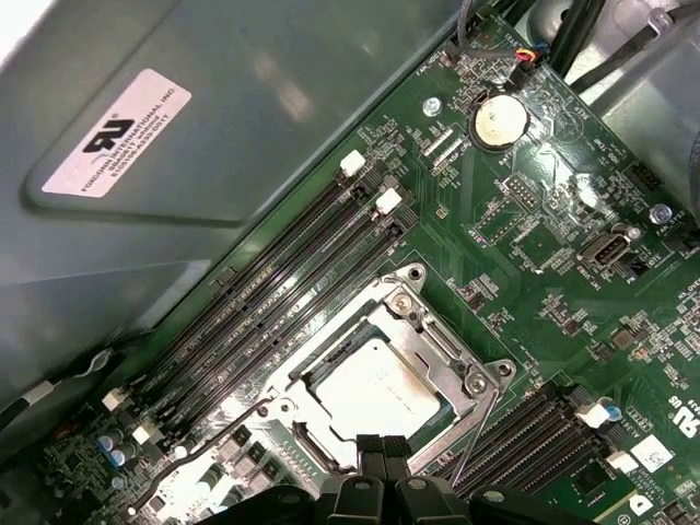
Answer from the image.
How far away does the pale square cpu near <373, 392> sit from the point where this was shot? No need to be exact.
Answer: Maybe 18 centimetres.
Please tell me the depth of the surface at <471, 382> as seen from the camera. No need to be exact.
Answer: The depth is 18 centimetres.
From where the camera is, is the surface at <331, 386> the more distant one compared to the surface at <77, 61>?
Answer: Yep.
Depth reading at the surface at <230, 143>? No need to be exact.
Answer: 12 centimetres from the camera.
